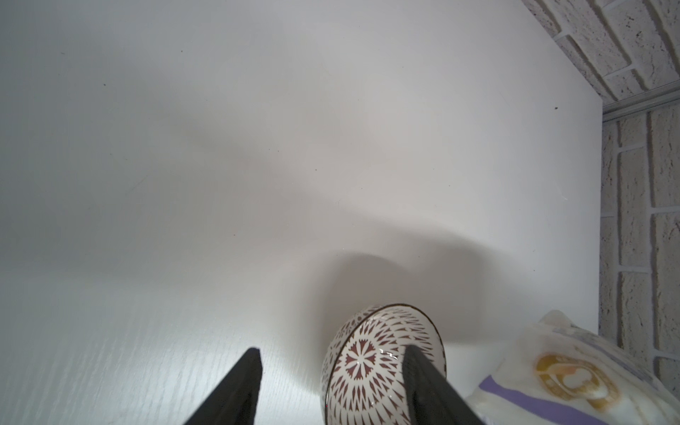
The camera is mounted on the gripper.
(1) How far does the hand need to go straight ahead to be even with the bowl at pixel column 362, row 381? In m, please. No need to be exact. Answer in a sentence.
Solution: The axial distance from the jaws to the bowl at pixel column 362, row 381 is 0.06 metres.
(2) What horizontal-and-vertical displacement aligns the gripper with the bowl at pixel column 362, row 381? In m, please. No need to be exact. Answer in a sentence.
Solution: Relative to where the gripper currently aims, the bowl at pixel column 362, row 381 lies 0.02 metres right and 0.12 metres down.
